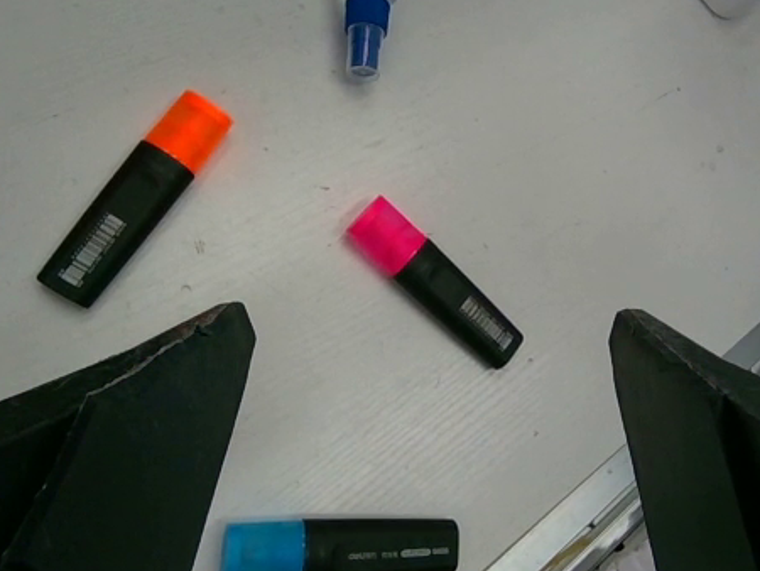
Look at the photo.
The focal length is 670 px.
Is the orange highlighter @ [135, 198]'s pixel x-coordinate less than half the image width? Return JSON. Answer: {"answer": "yes"}
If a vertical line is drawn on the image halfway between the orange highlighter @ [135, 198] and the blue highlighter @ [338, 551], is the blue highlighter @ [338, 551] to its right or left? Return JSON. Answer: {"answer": "right"}
